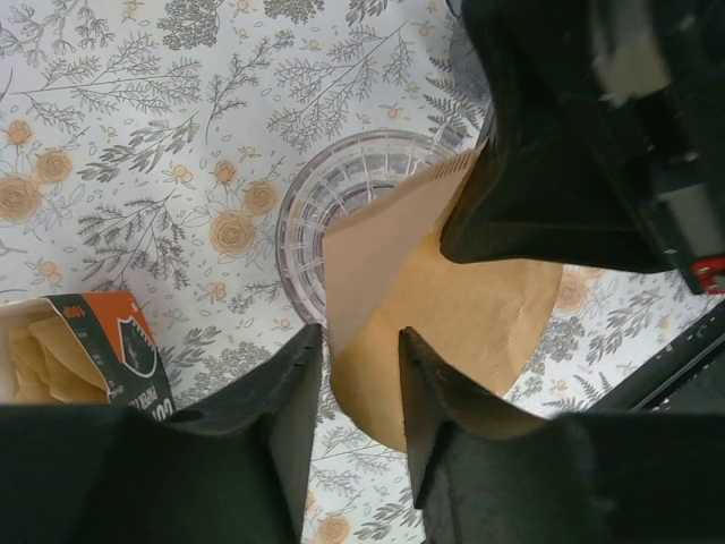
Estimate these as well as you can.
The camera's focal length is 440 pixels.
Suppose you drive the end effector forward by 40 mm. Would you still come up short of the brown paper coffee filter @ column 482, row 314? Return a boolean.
false
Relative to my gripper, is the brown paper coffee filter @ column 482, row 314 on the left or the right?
right
